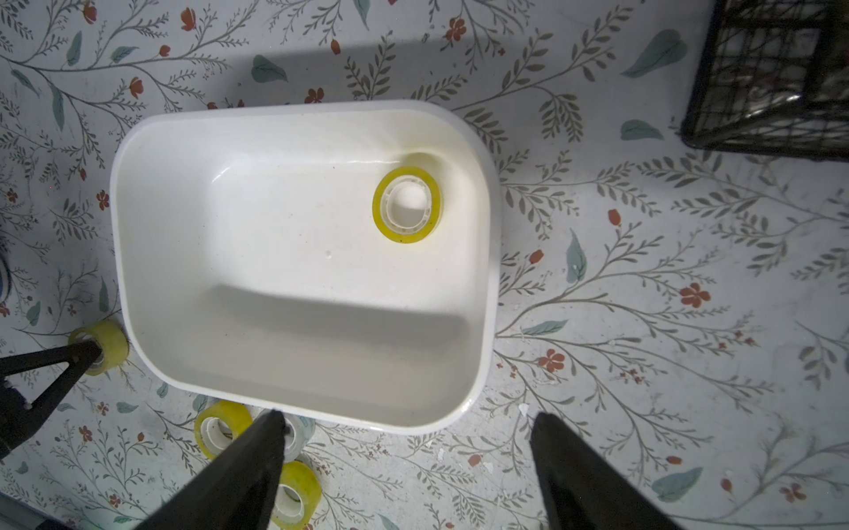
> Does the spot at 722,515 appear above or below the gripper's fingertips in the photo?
below
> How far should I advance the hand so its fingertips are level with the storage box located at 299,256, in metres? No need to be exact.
0.15 m
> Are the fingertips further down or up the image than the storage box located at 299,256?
down
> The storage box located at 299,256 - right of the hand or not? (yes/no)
no
